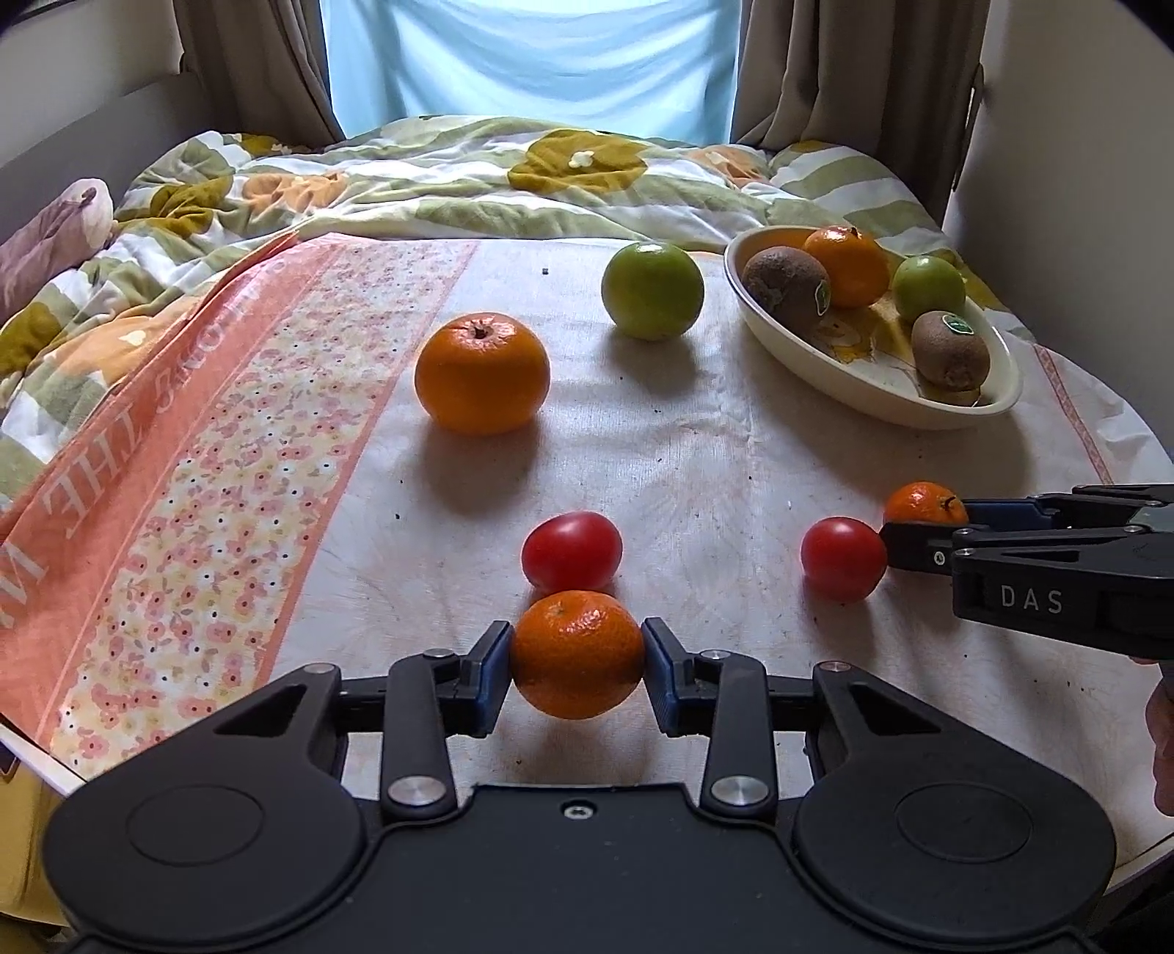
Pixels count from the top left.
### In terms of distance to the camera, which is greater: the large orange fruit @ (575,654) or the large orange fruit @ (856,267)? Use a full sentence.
When the large orange fruit @ (575,654) and the large orange fruit @ (856,267) are compared by camera distance, the farther is the large orange fruit @ (856,267).

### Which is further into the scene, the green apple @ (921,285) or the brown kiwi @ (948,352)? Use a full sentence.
Between the green apple @ (921,285) and the brown kiwi @ (948,352), the more distant from the lens is the green apple.

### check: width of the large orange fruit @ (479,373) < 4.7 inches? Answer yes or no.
yes

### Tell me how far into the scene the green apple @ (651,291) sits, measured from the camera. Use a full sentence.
From the lens, the green apple @ (651,291) is about 10.4 inches away.

